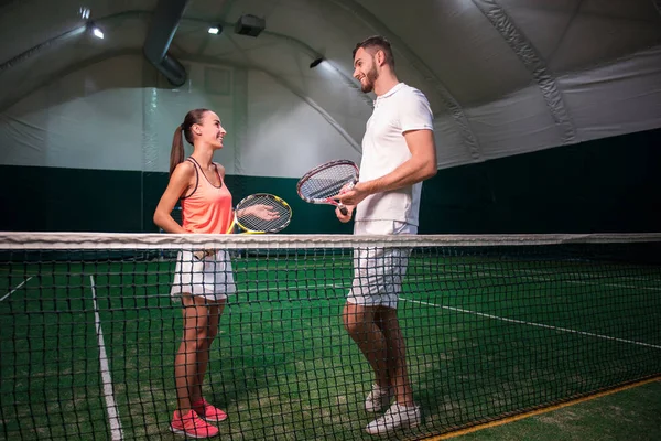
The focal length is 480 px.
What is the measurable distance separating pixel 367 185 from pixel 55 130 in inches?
496

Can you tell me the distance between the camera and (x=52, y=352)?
4191mm

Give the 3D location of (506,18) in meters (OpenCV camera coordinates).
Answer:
(3.45, -3.97, 9.47)

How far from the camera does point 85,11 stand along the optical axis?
10.4 m

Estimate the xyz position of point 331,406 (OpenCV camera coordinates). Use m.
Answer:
(0.00, 1.10, 2.85)

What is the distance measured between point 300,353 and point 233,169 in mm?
10718

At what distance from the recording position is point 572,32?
9.17m

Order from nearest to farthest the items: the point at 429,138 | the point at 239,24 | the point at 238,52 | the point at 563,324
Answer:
the point at 429,138, the point at 563,324, the point at 239,24, the point at 238,52

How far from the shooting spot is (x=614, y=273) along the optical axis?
8898 millimetres

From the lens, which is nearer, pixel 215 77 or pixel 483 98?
pixel 483 98

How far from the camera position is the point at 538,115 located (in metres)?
11.1

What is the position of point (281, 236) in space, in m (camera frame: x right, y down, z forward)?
(-0.23, 0.07, 2.24)

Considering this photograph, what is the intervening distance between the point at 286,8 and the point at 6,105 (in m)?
7.28

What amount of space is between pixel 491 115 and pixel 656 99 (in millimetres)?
3586

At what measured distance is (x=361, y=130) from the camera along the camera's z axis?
15.0 meters

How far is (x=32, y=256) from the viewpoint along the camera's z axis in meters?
12.7

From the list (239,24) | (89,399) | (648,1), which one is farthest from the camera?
(239,24)

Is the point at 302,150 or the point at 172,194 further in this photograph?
the point at 302,150

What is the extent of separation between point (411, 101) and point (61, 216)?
1248 centimetres

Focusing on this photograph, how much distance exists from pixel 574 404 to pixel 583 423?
29 cm

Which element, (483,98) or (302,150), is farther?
(302,150)

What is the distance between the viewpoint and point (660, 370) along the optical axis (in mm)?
3496

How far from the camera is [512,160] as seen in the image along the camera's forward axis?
1245 cm
